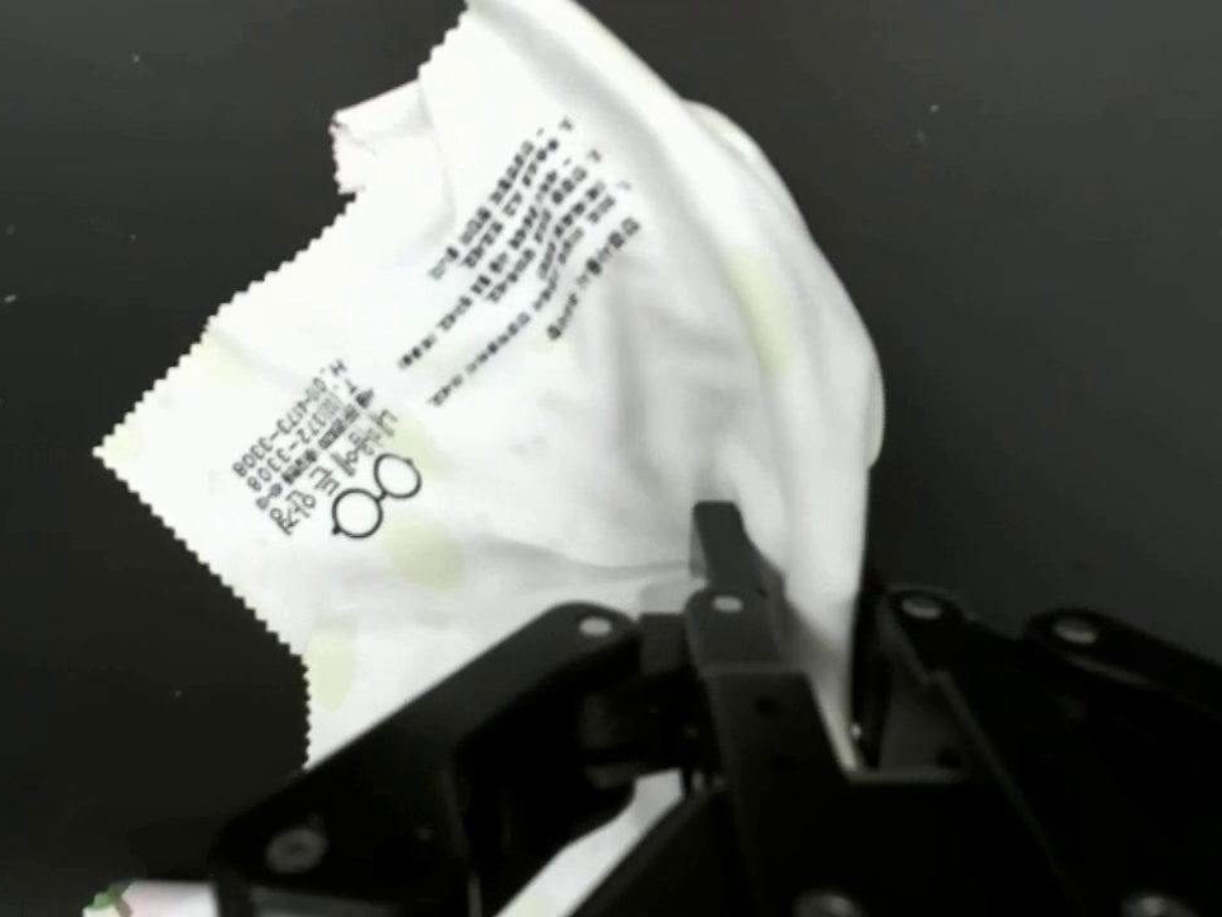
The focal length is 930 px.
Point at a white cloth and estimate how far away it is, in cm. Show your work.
Location: (554, 354)
Edges: (278, 635), (820, 253)
Size in pixels = √((820 − 278)² + (635 − 253)²) = 663 px
Real size ≈ 13.2 cm
Distance from the camera = focal length × real size ÷ size in pixels = 930 × 13.2 ÷ 663 = 18.5 cm
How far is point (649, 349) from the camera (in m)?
0.168
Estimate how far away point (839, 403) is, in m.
0.153
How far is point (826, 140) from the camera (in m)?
0.169
